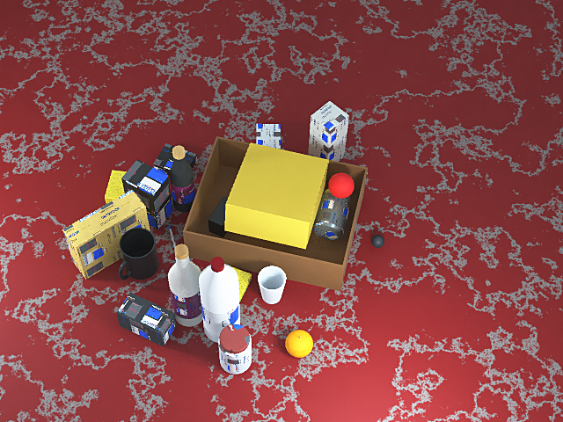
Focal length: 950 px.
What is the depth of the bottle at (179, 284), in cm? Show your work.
True size ≈ 6.3 cm
Endpoints: (170, 285), (198, 284)
Size in the image = sqrt((198 - 170)^2 + (285 - 284)^2) = 28 px
Distance = focal length * true size / size in the image = 950 * 6.3 / 28 = 213.8 cm
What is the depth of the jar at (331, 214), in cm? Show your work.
True size ≈ 10.9 cm
Endpoints: (325, 239), (336, 197)
Size in the image = sqrt((336 - 325)^2 + (239 - 197)^2) = 43 px
Distance = focal length * true size / size in the image = 950 * 10.9 / 43 = 240.8 cm
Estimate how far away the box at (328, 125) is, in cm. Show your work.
True size ≈ 15.3 cm
Endpoints: (324, 158), (331, 103)
Size in the image = sqrt((331 - 324)^2 + (158 - 103)^2) = 55 px
Distance = focal length * true size / size in the image = 950 * 15.3 / 55 = 264.3 cm
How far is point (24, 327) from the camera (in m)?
2.30
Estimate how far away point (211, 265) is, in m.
2.05
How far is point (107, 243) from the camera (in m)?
2.32
